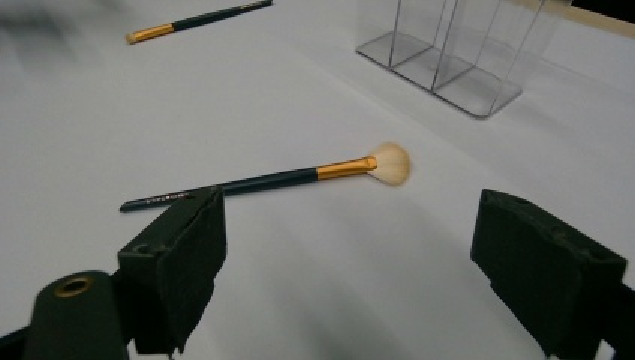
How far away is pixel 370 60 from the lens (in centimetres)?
27.3

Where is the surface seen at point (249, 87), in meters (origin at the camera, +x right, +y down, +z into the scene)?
(-0.053, -0.072, 0.253)

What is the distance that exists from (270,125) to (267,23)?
16.0cm

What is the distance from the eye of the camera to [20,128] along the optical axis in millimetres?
232

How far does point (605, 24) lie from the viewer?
1.153ft

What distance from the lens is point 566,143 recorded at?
0.205 m

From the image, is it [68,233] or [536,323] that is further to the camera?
[68,233]

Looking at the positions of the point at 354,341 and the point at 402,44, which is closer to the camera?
the point at 354,341

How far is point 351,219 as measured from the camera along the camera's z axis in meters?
0.171

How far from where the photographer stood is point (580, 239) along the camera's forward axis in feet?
0.226

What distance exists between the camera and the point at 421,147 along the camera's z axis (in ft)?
0.670

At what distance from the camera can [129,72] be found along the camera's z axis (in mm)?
276

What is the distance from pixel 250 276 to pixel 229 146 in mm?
93

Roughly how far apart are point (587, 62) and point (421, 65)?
0.150 meters

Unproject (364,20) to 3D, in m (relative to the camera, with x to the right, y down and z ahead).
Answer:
(0.039, -0.130, 0.264)

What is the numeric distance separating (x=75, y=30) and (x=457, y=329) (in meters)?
0.422

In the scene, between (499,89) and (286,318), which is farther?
(499,89)
